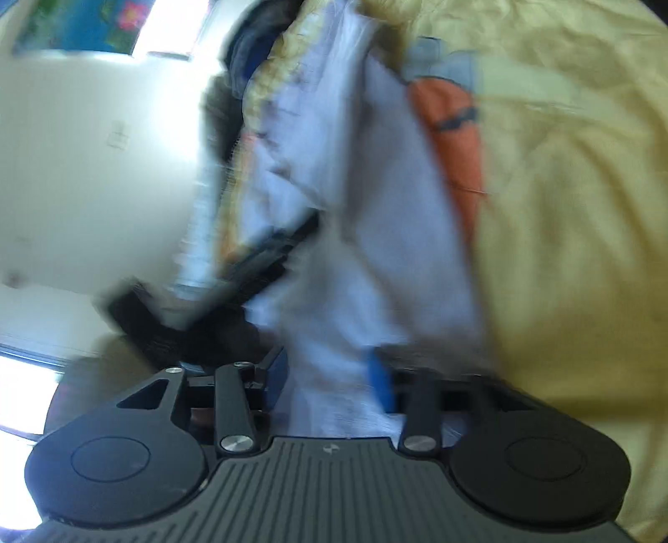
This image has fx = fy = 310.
How far from the camera would you say pixel <158, 270> is in inches? Answer in JSON. -> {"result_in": 79.5}
How far from the camera would you say pixel <207, 109> is in inches? Answer in JSON. -> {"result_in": 37.0}
How far from the camera would you say pixel <309, 176> is in inches? Answer in JSON. -> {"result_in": 11.3}
How far from the camera would you say pixel <140, 77> is in inches? Answer in JSON. -> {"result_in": 54.8}
How far from the camera would you say pixel <526, 196> is in inches? Answer in JSON. -> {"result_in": 4.1}
How far from the camera would you say pixel <497, 293> is in inches? Answer in JSON. -> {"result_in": 4.5}
Estimate depth: pixel <482, 344>. (Unit: inches) Answer in JSON. -> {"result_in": 4.6}
